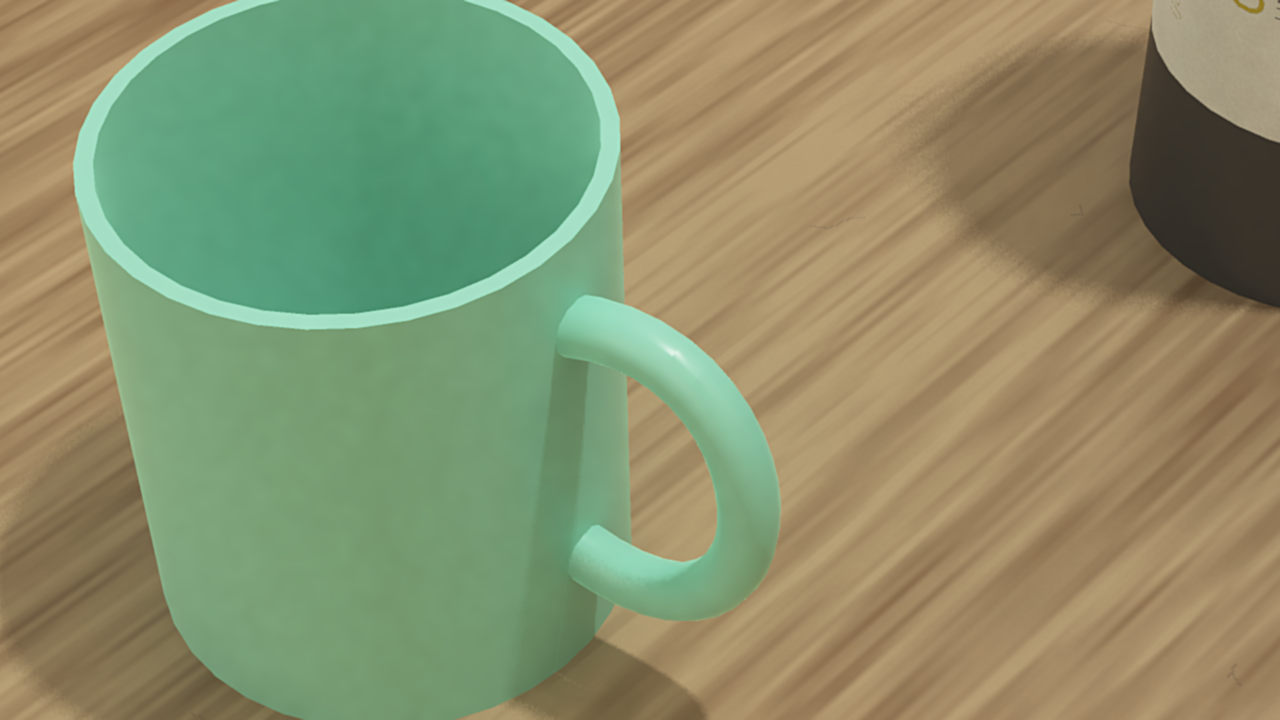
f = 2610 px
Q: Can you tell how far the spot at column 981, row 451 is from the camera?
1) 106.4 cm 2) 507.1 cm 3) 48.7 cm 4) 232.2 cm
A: 3)
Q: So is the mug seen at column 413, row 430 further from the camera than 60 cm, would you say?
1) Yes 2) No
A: 2)
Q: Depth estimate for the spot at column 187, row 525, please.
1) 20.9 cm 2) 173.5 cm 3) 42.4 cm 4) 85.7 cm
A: 3)
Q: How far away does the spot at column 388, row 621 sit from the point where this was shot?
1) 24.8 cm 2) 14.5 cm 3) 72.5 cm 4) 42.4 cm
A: 4)
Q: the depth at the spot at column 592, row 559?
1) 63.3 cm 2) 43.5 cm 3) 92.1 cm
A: 2)
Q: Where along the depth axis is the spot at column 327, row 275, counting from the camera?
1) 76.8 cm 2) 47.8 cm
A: 2)
